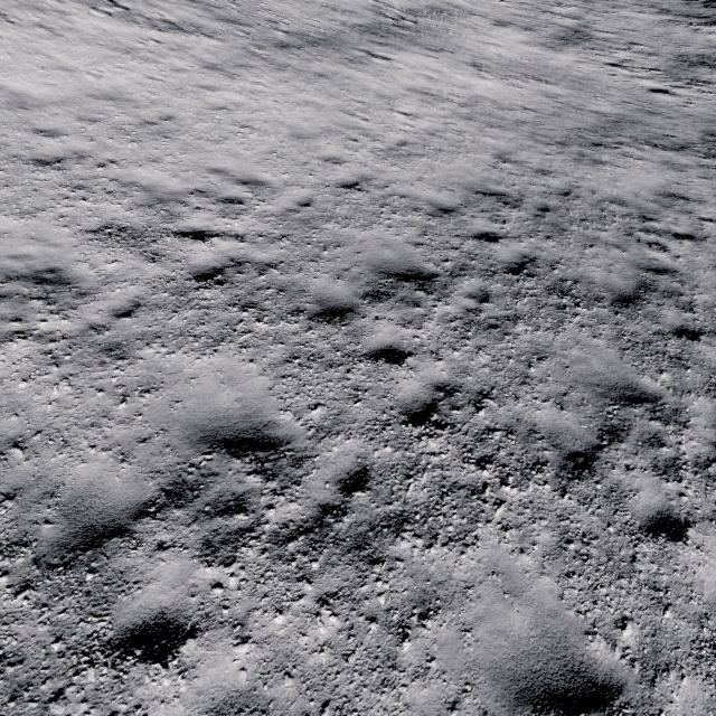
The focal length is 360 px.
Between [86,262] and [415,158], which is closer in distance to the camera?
[86,262]

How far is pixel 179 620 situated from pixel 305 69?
45.7 feet

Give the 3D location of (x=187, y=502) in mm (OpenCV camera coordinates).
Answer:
(-1849, 1570, 3879)

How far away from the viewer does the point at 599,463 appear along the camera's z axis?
4859 millimetres

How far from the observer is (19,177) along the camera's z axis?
6371 millimetres

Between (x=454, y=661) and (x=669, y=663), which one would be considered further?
(x=669, y=663)

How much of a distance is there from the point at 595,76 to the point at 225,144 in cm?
1767

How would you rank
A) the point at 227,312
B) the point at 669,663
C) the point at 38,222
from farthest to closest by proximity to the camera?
the point at 38,222 → the point at 227,312 → the point at 669,663

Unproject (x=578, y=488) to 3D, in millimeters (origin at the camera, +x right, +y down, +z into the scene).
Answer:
(2847, 1680, 4613)

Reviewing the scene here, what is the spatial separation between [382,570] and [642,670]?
108 inches

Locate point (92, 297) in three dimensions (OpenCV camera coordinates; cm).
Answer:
(-393, -90, 530)

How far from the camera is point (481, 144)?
411 inches

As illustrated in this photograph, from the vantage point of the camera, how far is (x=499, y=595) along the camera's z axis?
149 inches

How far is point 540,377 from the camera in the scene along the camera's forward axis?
5.61 m

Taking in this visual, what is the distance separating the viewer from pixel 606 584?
3.99 meters

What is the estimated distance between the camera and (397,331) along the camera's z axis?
18.9 feet

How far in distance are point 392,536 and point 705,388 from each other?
5927mm

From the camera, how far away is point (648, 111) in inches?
562

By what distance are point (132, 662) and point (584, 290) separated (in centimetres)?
855

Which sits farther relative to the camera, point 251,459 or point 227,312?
point 227,312

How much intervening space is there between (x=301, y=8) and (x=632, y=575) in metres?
19.8

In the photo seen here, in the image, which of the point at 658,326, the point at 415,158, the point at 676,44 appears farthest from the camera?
the point at 676,44

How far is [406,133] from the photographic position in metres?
10.1
